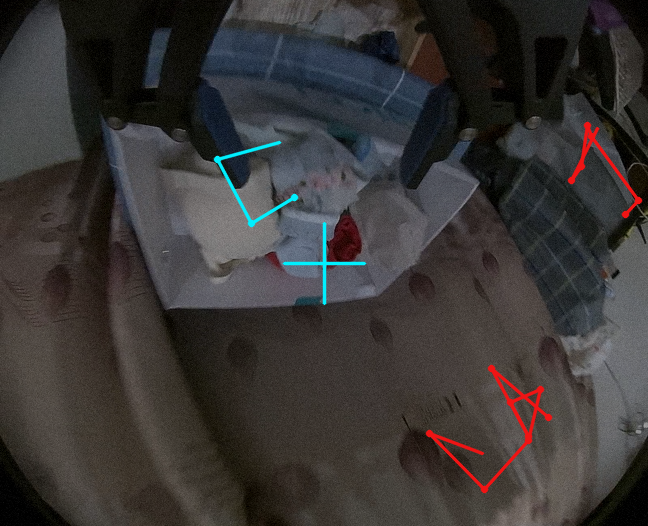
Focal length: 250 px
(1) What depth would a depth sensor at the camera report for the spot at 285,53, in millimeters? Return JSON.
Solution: {"result_mm": 164}
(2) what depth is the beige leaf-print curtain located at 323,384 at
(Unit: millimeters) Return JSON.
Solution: {"result_mm": 381}
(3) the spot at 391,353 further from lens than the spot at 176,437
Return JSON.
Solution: {"result": true}
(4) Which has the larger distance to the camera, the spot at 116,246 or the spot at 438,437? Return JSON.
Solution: {"result": "spot at 438,437"}
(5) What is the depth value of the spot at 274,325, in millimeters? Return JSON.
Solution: {"result_mm": 436}
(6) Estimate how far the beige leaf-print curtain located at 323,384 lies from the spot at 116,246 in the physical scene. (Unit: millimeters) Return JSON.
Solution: {"result_mm": 380}
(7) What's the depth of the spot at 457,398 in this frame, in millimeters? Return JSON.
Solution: {"result_mm": 411}
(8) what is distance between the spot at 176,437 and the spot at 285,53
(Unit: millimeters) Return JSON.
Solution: {"result_mm": 362}
